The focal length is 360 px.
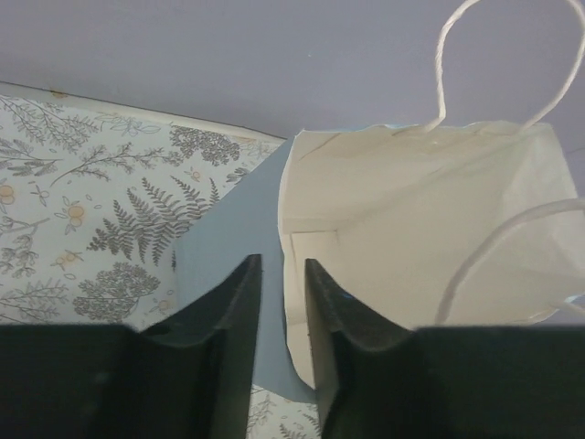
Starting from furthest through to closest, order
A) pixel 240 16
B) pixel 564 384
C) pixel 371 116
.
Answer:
pixel 371 116 > pixel 240 16 > pixel 564 384

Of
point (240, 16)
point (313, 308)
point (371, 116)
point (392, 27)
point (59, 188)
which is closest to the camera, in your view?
point (313, 308)

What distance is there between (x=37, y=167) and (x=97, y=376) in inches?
14.83

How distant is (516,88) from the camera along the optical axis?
1.362 ft

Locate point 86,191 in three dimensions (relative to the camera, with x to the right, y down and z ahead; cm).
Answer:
(-19.4, -3.0, 34.7)

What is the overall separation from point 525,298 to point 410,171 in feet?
0.402

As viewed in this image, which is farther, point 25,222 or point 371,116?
point 371,116

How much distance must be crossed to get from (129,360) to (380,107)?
45.2 centimetres

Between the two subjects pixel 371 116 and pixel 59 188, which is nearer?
pixel 59 188

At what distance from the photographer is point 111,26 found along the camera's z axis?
29.1 cm

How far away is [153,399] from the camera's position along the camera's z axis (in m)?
0.041

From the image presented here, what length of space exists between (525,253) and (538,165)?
0.064 metres

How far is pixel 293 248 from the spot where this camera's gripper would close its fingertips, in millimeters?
270

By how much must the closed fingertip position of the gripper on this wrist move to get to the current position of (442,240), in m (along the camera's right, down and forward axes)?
(0.138, -0.002, 0.160)

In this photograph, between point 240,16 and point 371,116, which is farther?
point 371,116

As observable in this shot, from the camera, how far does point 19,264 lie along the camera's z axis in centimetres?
30.9

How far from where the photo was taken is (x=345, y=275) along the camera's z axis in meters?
0.427

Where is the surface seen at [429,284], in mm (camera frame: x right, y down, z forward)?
(129, 56, 321)

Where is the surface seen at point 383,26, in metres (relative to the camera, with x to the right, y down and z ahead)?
(0.086, -0.171, 0.310)

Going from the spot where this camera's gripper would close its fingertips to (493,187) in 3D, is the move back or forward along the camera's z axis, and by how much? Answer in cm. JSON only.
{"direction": "forward", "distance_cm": 12.2}

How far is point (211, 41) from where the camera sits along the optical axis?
0.314 metres

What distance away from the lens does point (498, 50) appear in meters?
0.350

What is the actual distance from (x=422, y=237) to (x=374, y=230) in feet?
0.198

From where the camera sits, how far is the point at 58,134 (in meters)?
0.347

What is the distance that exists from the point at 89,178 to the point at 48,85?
0.332 feet

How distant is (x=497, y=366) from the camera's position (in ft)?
0.102

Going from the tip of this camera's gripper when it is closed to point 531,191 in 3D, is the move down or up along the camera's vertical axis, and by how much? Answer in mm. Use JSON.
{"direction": "up", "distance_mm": 41}
